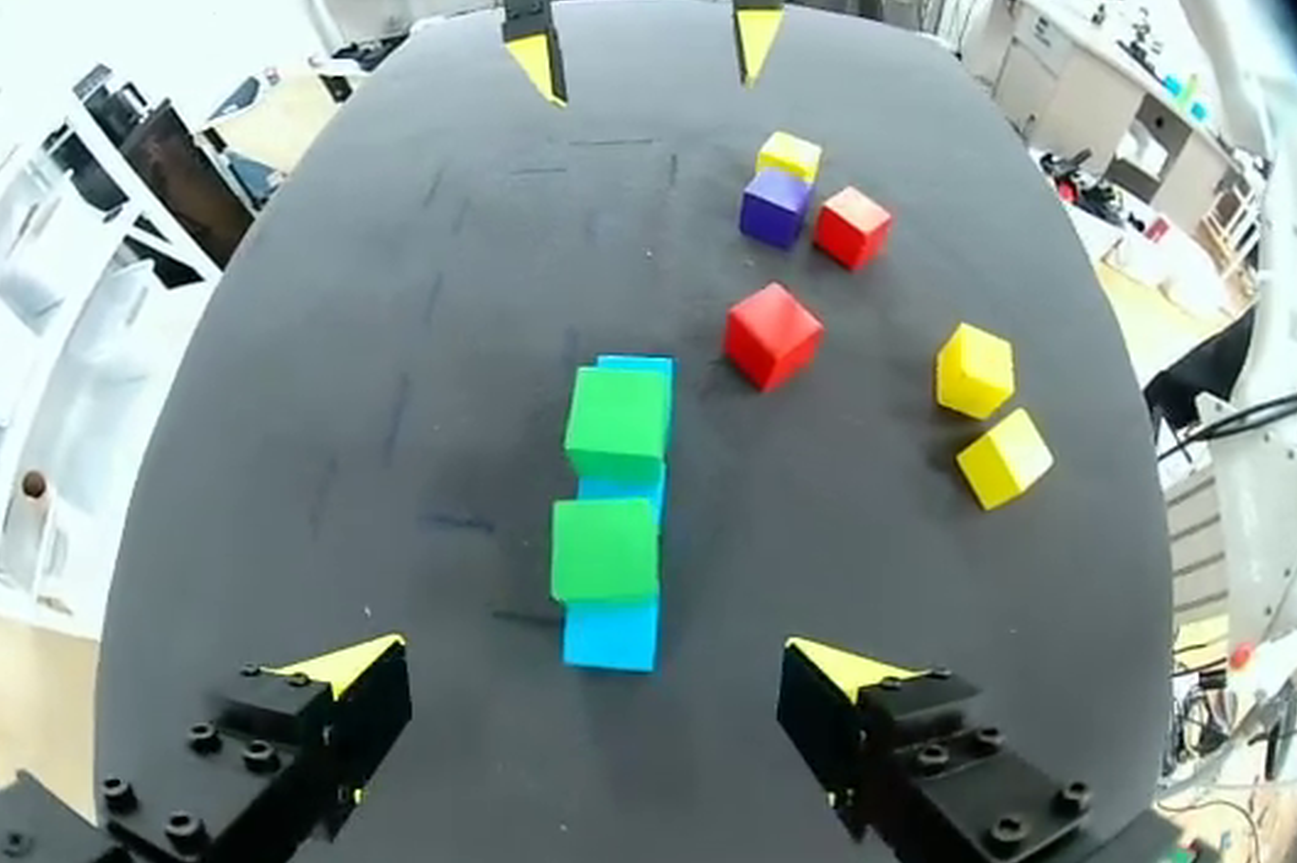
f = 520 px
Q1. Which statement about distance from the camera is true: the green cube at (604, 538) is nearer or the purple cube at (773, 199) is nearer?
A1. the green cube is nearer

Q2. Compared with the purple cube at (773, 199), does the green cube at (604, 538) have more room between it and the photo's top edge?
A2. yes

